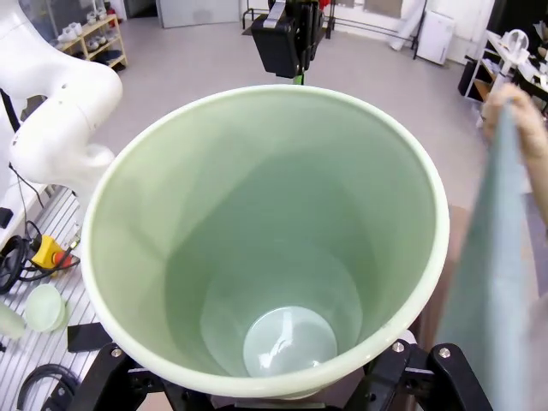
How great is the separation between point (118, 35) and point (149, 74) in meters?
0.603

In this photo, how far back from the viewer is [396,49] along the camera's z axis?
3043 millimetres

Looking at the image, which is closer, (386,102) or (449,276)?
(449,276)

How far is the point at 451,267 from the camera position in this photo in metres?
0.496

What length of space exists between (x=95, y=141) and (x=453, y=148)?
2668mm

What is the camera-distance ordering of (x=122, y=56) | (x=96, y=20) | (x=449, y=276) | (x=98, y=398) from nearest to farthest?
(x=98, y=398) → (x=449, y=276) → (x=96, y=20) → (x=122, y=56)

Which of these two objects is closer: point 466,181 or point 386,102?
point 466,181

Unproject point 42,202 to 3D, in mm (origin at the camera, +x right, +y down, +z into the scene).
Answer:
(-683, -30, 719)

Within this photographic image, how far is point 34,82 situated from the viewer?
1.241 ft

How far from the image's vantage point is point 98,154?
19.41 inches

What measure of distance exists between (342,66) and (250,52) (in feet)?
3.049

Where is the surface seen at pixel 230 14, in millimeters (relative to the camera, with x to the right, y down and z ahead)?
(-597, -2499, 3348)

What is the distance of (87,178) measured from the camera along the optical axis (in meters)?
0.477

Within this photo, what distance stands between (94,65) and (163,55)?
2925 millimetres

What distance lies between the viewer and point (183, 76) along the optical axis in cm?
253.7

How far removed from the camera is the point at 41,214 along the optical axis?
72.0 cm

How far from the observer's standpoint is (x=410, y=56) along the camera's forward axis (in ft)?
9.768

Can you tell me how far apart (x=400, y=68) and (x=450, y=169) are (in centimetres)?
144.3

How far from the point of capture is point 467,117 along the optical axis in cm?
228.5

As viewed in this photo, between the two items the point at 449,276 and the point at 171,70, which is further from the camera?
the point at 171,70

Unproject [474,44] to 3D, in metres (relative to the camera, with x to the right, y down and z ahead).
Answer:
(2.303, -1.966, 2.740)

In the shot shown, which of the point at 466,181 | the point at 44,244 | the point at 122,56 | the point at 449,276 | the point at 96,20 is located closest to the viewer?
the point at 449,276

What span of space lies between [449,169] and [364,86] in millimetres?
1075
